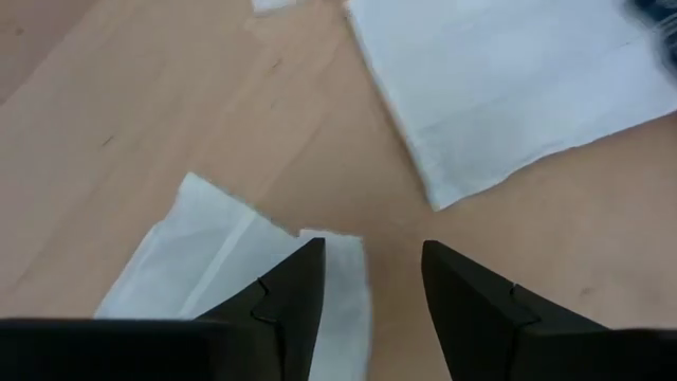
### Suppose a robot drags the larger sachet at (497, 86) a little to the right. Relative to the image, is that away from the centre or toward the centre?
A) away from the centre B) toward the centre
A) away from the centre

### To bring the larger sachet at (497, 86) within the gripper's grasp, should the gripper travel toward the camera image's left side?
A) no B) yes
A) no

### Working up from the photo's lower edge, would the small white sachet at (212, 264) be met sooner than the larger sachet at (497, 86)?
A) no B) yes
B) yes

